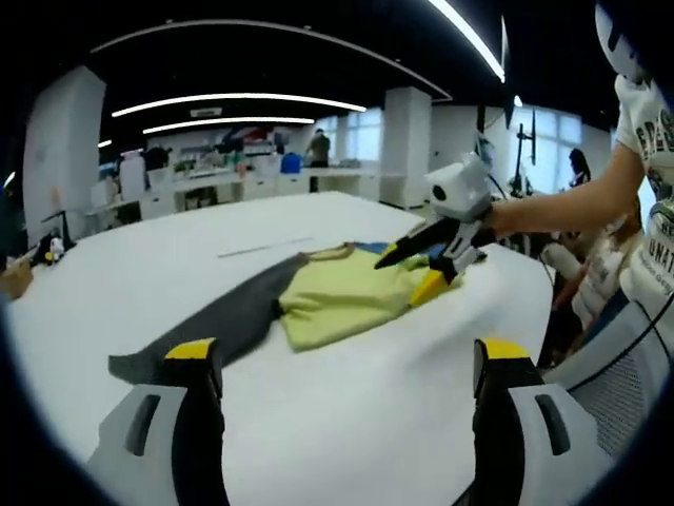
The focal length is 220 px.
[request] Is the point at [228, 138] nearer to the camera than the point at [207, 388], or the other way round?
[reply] point at [207, 388]
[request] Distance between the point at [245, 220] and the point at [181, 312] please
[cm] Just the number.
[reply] 48.5
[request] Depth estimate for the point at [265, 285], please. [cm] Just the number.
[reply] 35.9
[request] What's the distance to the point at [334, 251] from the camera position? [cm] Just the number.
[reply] 50.2
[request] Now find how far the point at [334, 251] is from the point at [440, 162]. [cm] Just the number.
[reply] 457.4
